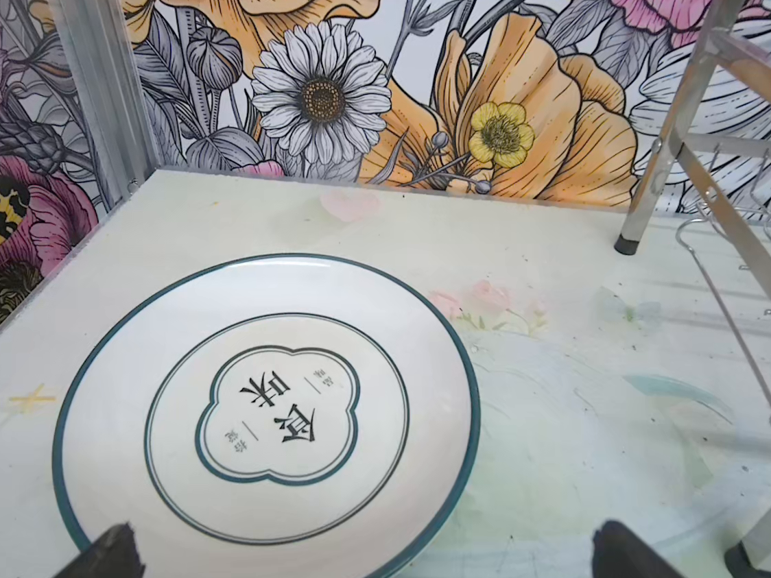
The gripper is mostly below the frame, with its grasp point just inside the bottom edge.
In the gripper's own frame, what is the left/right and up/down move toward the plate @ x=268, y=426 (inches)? left by 1.9 inches, then down by 3.0 inches
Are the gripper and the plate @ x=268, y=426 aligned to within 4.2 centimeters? no
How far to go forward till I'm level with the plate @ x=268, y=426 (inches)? 4.7 inches
